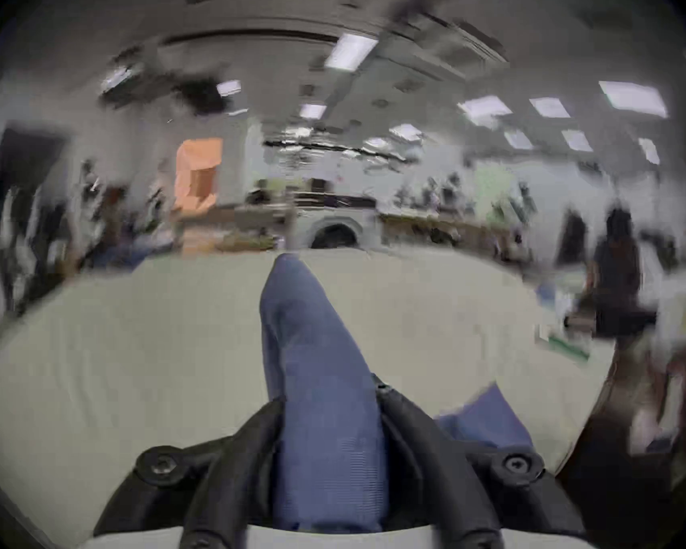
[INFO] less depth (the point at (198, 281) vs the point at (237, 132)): point at (198, 281)
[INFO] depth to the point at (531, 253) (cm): 316.1
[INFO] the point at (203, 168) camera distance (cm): 484.9
